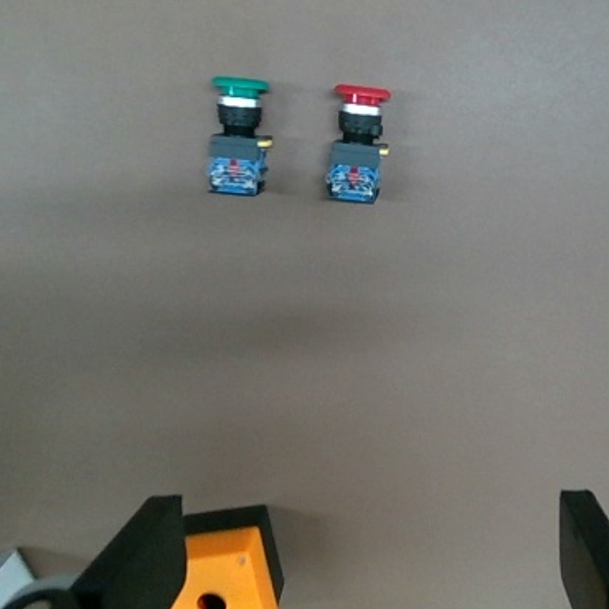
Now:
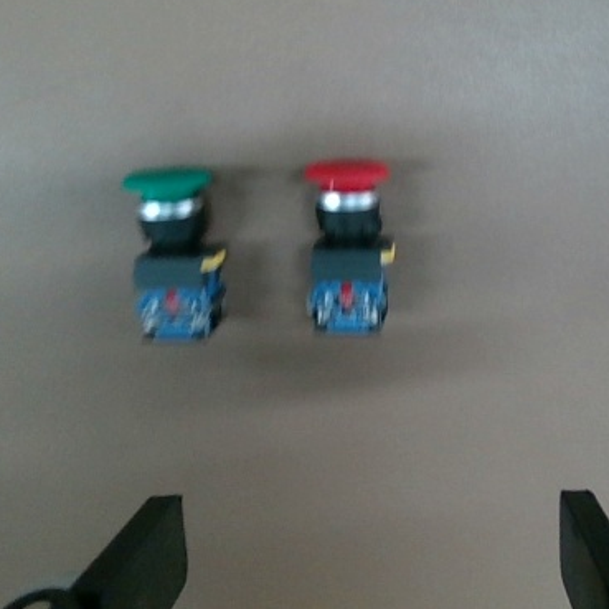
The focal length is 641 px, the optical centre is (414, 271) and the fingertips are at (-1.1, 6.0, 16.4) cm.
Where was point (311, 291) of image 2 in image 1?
[329, 171]
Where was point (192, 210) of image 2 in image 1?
[255, 105]
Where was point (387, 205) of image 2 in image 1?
[386, 121]
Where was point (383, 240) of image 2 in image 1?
[382, 143]
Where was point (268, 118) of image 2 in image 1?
[312, 52]
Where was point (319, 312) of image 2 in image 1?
[333, 186]
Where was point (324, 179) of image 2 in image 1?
[347, 93]
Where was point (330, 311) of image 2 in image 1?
[341, 185]
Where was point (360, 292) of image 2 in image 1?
[363, 175]
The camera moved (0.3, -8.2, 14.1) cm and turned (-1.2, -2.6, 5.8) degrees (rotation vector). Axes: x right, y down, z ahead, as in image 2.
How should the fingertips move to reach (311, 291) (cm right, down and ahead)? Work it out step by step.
In image 1: (329, 171)
Lens distortion: small
With the camera's turn undone = (329, 171) rotated by (1.2, 2.6, -5.8) degrees = (348, 165)
Parallax in y = 165 - 291 = -126 px
Pixels from centre = 165 - 271 = -106 px
Depth = (focal length * move down - pixels from centre * move ahead) / parallax = (641 * (-8.2) - (-106) * 14.1) / (-126) = (-5256.2 - (-1494.6)) / (-126) = -3761.6 / (-126) = 29.9 cm
Right of the camera = (x - centre x) * depth / focal length = (311 - 414) * 29.9 / 641 = -4.8 cm
Down from the camera = (y - centre y) * depth / focal length = (291 - 271) * 29.9 / 641 = 0.9 cm
Offset = (right, down, depth) - fingertips = (-4.8, 0.9, 29.9) - (-1.1, 6.0, 16.4) = (-3.7, -5.1, 13.5) cm
Would closing now pinch that exact spot? no
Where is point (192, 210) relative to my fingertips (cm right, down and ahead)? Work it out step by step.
In image 1: (255, 105)
Lens distortion: small
With the camera's turn undone = (255, 105) rotated by (1.2, 2.6, -5.8) degrees = (268, 108)
Parallax in y = 108 - 210 = -102 px
Pixels from centre = 108 - 271 = -163 px
Depth = (focal length * move down - pixels from centre * move ahead) / parallax = (641 * (-8.2) - (-163) * 14.1) / (-102) = (-5256.2 - (-2298.3)) / (-102) = -2957.9 / (-102) = 29.0 cm
Right of the camera = (x - centre x) * depth / focal length = (192 - 414) * 29.0 / 641 = -10.0 cm
Down from the camera = (y - centre y) * depth / focal length = (210 - 271) * 29.0 / 641 = -2.8 cm
Offset = (right, down, depth) - fingertips = (-10.0, -2.8, 29.0) - (-1.1, 6.0, 16.4) = (-8.9, -8.8, 12.6) cm
Would closing now pinch that exact spot? no
